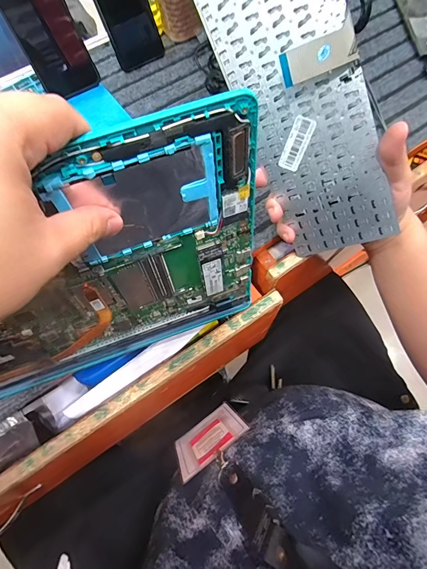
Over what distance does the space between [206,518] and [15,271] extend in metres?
0.307

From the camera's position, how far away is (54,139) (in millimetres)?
151

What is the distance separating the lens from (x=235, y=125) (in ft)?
0.629

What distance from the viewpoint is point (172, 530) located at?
31.5 cm

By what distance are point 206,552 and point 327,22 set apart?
0.459 meters

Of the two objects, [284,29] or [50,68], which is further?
[50,68]

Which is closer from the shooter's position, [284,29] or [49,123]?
[49,123]

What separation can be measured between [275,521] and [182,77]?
57.6 cm

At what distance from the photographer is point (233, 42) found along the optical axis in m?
0.298

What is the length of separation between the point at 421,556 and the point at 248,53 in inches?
15.75

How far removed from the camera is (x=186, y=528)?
0.321 m

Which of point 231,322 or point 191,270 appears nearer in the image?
point 191,270

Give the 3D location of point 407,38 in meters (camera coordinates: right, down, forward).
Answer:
(0.316, -0.401, 0.543)

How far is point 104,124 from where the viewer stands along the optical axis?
48.3 centimetres

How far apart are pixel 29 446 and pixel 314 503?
0.391m

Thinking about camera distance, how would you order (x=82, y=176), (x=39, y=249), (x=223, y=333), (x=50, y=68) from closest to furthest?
(x=39, y=249) → (x=82, y=176) → (x=223, y=333) → (x=50, y=68)

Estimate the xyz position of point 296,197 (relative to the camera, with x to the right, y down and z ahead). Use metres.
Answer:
(0.090, -0.094, 0.361)

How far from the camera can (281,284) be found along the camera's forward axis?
0.587m

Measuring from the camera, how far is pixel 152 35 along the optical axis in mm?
511

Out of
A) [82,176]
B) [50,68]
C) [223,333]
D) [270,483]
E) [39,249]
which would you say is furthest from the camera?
[50,68]

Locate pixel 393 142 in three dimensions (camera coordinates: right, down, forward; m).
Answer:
(0.154, -0.122, 0.285)

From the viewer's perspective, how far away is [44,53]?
46.2 centimetres

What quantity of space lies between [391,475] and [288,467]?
98 mm
